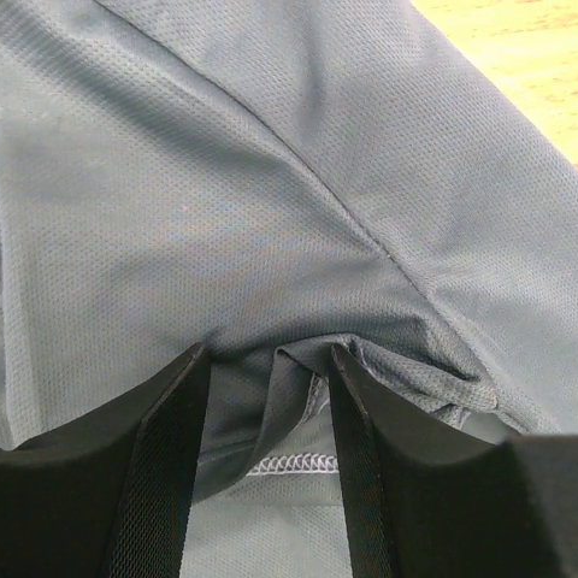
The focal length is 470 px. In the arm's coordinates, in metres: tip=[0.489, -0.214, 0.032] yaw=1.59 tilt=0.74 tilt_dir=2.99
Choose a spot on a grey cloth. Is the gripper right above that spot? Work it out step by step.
Grey cloth: pixel (271, 181)
Spot straight below the gripper: (265, 353)
Error right in the picture ≈ 0.002 m
Error up in the picture ≈ 0.053 m
Picture right, in the arm's axes = (cos(yaw), sin(yaw)) = (cos(1.59), sin(1.59)) = (-0.019, 1.000)
Picture up, in the arm's axes = (-sin(yaw), cos(yaw)) = (-1.000, -0.019)
Move = error right × picture right + error up × picture up = 0.002 × (-0.019, 1.000) + 0.053 × (-1.000, -0.019) = (-0.053, 0.001) m
New position = tip + move = (0.489, -0.214) + (-0.053, 0.001) = (0.436, -0.213) m
Length of the move = √((-0.053)² + 0.001²) = 0.053 m
Lined up (within 0.02 m)? 0.053 ≥ 0.02, so no
